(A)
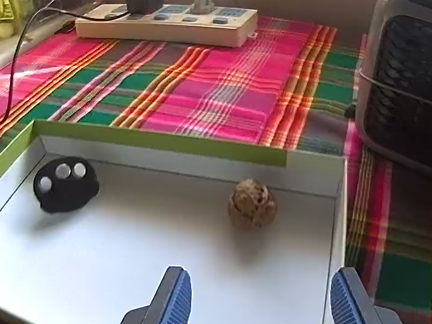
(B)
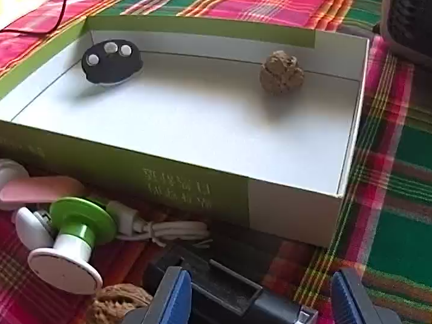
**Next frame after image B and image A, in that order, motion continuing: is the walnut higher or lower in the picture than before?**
lower

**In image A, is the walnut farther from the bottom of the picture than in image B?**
no

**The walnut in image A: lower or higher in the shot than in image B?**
lower

